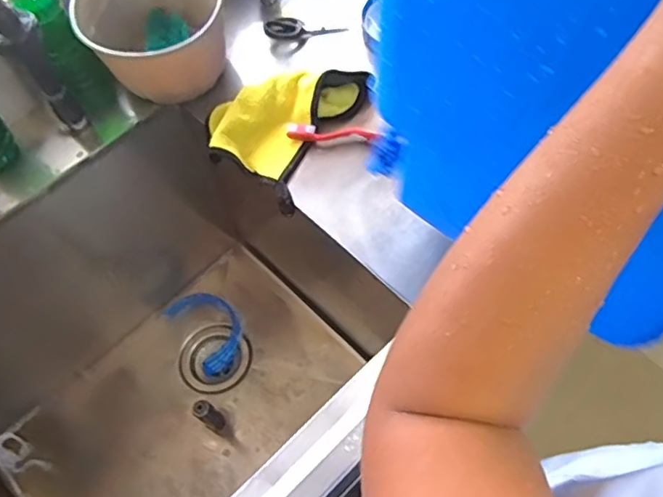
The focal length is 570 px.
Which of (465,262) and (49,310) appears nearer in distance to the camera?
(465,262)

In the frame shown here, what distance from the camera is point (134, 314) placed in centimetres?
97.5

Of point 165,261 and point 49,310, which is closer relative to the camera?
point 49,310

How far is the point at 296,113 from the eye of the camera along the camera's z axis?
2.259ft

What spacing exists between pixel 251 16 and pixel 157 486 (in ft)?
2.288

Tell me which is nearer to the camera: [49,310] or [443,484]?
[443,484]

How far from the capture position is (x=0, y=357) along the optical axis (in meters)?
0.884

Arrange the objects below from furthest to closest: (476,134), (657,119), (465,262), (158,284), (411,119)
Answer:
(158,284) → (411,119) → (476,134) → (465,262) → (657,119)

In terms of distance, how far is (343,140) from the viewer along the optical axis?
68.0 cm

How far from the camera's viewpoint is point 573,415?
4.305ft

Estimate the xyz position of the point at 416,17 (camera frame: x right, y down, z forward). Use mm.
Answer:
(54, -142, 358)

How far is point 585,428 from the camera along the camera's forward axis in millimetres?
1275

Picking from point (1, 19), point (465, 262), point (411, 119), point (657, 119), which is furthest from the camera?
point (1, 19)

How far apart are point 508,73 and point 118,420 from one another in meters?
0.800

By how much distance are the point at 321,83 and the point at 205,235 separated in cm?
45.2

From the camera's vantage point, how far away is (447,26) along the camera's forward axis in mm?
341

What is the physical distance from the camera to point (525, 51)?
1.020 feet

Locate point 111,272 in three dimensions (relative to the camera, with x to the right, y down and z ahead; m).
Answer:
(-0.357, 0.040, 0.962)

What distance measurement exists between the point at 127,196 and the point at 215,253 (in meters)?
0.176

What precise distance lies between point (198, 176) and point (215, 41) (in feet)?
0.962

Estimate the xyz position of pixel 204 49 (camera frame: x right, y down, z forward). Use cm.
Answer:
(-14.5, -23.0, 69.2)

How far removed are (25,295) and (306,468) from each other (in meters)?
0.607

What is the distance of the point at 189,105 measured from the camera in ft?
2.384
